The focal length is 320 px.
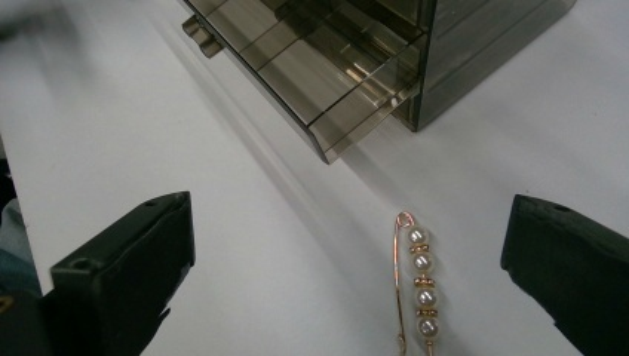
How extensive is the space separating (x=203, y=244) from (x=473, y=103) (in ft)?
0.599

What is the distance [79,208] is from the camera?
0.226 m

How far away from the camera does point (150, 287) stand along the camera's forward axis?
60mm

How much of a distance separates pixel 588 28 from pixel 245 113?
0.730 feet

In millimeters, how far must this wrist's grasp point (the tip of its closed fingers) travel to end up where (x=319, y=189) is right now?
78

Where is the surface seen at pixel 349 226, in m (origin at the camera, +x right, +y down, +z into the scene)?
(0.019, 0.027, 0.178)

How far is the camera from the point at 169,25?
287 millimetres

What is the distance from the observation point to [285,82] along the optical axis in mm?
229

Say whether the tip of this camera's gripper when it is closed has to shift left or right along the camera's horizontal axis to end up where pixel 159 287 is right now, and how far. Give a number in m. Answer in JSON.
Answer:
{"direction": "left", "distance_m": 0.039}

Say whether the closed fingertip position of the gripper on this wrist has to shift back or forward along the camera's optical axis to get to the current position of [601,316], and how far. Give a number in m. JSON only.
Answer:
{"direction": "back", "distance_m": 0.049}

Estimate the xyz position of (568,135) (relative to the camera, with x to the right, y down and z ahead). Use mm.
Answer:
(138, -23, 173)

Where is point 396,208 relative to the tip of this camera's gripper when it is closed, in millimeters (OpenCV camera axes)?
(36, 10, 64)

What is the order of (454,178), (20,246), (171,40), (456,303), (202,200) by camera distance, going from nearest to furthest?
(456,303) < (454,178) < (202,200) < (171,40) < (20,246)

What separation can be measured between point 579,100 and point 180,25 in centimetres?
30.1

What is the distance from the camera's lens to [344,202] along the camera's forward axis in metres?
0.184

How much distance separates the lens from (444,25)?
12.6 cm

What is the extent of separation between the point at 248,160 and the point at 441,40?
0.131m

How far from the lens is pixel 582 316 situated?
6.7cm

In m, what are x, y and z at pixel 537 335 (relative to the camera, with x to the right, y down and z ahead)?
(0.097, 0.069, 0.139)

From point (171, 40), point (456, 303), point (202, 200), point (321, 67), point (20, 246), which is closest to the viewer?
point (456, 303)

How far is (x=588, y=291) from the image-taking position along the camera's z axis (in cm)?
6.6

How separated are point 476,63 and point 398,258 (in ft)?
0.368

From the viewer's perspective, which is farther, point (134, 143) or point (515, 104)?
point (134, 143)

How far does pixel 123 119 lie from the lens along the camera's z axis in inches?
9.94

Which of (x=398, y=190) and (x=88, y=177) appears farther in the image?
(x=88, y=177)

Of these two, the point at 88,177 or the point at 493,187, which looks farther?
the point at 88,177

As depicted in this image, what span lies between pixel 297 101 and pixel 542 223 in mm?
171
